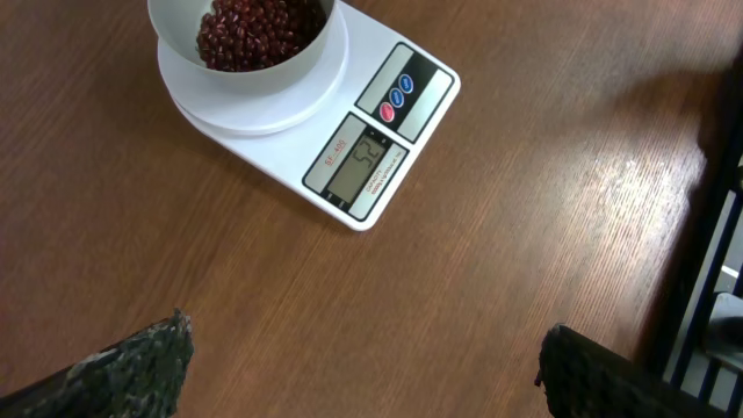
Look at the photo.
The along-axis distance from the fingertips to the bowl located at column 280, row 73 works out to 19 centimetres.
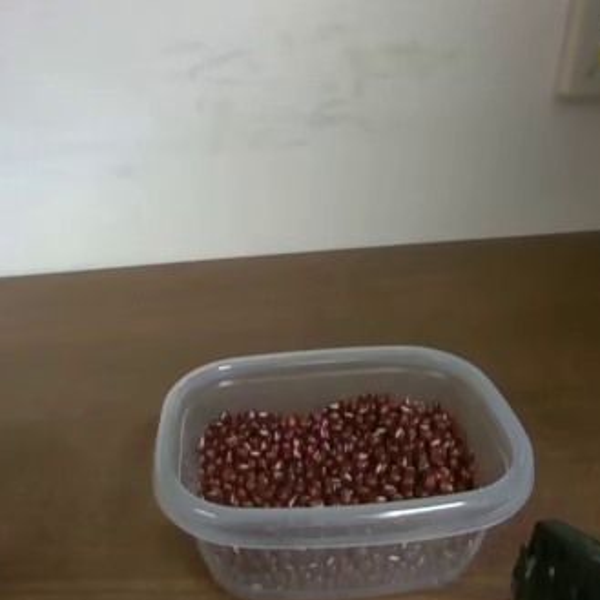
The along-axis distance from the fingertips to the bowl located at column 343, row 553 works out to 11 centimetres.
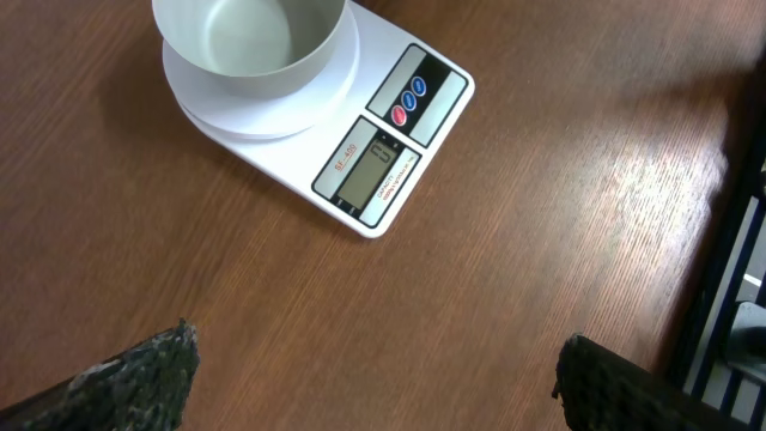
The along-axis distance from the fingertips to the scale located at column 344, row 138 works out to 21 centimetres.
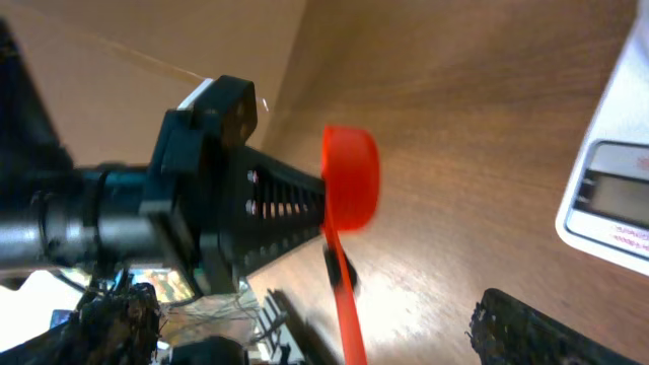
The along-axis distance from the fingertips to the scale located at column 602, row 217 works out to 8 centimetres.
